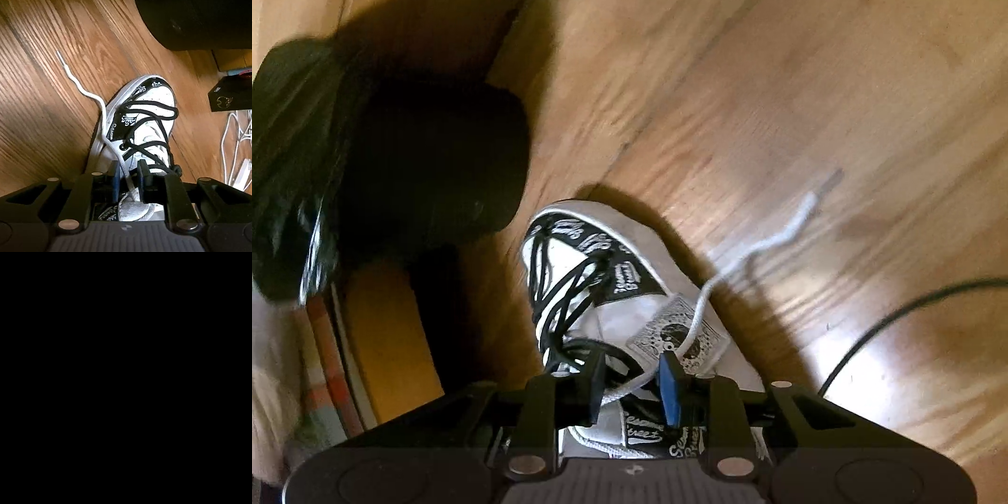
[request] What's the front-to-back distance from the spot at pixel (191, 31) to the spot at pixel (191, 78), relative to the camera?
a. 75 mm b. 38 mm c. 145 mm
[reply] c
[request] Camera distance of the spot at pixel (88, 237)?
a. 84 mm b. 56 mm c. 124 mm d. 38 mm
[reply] b
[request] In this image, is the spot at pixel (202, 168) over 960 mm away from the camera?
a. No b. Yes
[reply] a
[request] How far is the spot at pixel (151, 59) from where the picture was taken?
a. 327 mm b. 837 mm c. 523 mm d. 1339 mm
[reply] a
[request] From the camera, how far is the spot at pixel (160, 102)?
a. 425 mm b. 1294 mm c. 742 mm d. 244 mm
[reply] d
